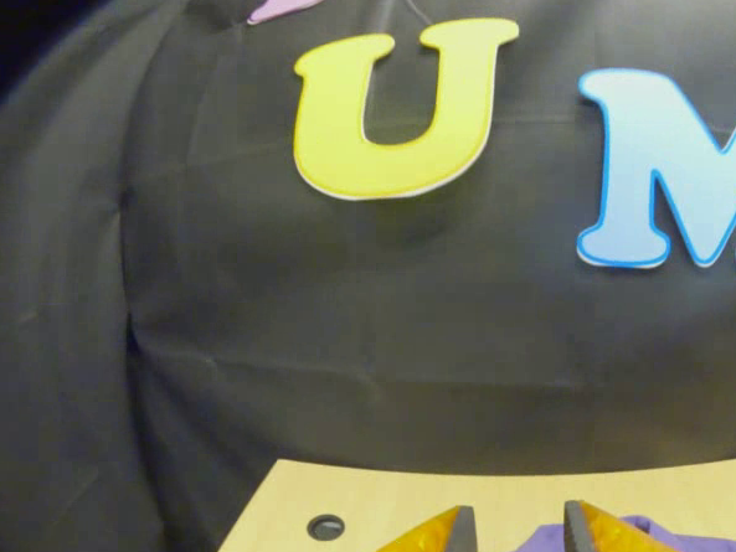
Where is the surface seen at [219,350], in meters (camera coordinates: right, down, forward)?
(-0.320, 0.154, 0.779)

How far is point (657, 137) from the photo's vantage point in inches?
16.06

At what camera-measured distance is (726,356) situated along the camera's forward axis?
0.390 m

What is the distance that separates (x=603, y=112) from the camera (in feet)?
1.454

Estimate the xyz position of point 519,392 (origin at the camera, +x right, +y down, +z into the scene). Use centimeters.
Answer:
(21.7, 19.4, 52.6)

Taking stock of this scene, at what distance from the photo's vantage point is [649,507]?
0.393m

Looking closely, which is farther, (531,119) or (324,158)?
(324,158)

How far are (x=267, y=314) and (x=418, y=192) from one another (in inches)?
14.02

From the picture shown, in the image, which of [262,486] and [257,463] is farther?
[257,463]

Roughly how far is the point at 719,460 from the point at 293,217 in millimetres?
917

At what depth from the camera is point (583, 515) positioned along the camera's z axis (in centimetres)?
10.0

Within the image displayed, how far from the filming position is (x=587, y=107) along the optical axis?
0.459m

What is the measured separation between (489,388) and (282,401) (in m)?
0.401

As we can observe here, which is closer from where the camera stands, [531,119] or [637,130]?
[637,130]

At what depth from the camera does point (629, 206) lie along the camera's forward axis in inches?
17.06

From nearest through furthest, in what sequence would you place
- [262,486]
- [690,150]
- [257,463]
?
1. [690,150]
2. [262,486]
3. [257,463]

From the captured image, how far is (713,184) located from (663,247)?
134 mm

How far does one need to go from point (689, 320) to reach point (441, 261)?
372 millimetres

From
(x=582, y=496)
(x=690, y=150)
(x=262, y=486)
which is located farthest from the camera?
(x=262, y=486)

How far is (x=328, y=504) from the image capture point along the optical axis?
579 mm

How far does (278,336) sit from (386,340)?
0.215 metres

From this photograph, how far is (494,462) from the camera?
1.864 feet

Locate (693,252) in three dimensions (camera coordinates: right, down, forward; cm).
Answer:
(42.1, -5.6, 39.9)
